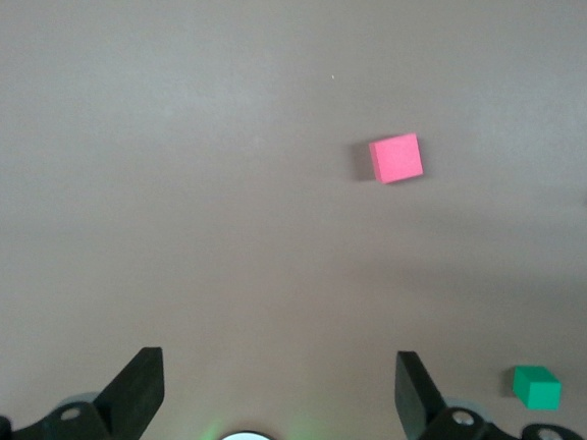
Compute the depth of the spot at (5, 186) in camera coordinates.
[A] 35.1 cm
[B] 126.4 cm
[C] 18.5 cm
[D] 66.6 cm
D
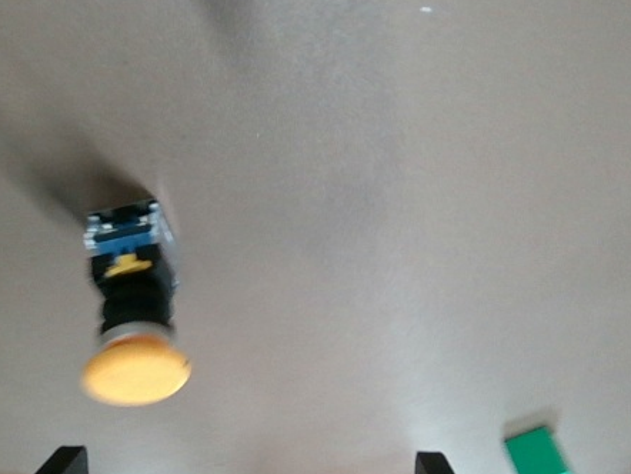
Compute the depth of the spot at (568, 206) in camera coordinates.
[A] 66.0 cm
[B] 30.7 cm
B
